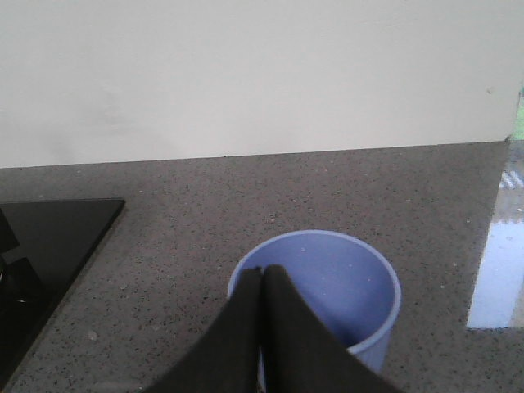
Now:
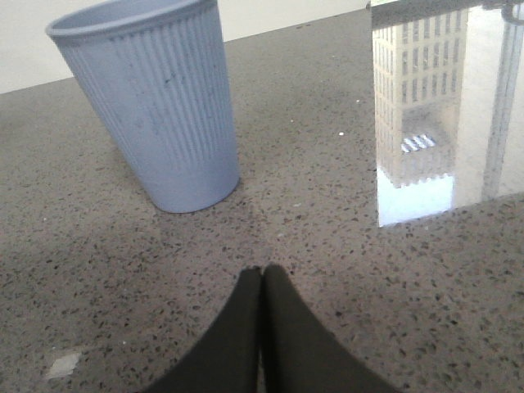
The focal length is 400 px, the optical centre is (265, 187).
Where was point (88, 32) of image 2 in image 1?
hidden
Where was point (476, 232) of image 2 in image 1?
out of view
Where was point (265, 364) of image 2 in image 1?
on the gripper
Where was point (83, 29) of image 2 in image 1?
hidden
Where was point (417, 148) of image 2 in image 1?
out of view
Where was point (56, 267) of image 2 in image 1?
out of view
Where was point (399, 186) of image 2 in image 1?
out of view
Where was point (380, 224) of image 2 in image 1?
out of view
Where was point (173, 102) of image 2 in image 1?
out of view
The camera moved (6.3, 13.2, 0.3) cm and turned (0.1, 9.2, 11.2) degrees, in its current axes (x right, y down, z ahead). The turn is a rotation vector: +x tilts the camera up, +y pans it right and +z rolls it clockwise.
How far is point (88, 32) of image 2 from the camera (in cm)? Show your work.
In image 1: hidden, so can't triangulate
Depth ≈ 16.1 cm
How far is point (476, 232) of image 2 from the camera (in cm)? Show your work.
In image 1: out of view, so can't triangulate
Depth ≈ 17.9 cm
